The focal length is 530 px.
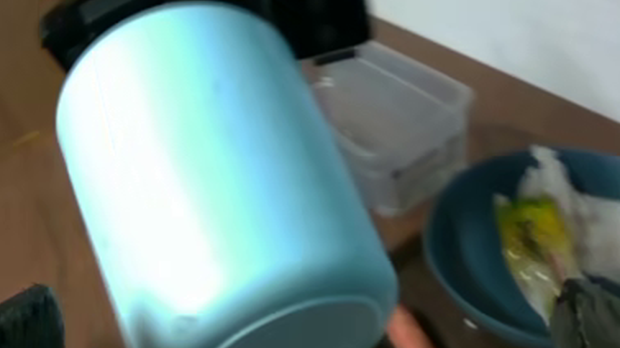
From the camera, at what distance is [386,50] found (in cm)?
61.4

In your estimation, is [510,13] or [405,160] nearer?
[405,160]

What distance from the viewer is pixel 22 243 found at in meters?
0.68

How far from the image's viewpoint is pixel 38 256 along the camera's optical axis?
657 millimetres

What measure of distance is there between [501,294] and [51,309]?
1.358 feet

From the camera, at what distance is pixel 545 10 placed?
1.881 ft

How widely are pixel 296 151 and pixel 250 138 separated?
0.01 metres

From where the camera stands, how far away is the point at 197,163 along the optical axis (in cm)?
10.7

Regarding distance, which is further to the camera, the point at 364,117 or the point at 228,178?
the point at 364,117

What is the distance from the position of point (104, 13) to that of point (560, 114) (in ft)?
1.78

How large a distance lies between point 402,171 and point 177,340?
16.99 inches

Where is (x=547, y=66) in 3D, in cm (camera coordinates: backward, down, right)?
(-61.8, -12.6, 27.6)

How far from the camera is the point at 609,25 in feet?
1.69

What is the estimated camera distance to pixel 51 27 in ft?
0.62

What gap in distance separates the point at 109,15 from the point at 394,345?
1.143ft

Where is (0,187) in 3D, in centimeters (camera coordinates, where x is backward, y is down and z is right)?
(-80.5, 2.1, -47.5)

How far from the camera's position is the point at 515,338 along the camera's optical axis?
388 mm

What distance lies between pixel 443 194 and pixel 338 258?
400mm

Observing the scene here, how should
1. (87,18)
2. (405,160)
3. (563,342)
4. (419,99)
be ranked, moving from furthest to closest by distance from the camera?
1. (419,99)
2. (405,160)
3. (87,18)
4. (563,342)

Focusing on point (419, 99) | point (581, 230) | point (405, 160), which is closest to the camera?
point (581, 230)

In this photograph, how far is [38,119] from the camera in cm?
88.8

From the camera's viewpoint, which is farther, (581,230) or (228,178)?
(581,230)

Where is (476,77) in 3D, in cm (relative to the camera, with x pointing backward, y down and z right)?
(-69.7, -12.7, 21.8)
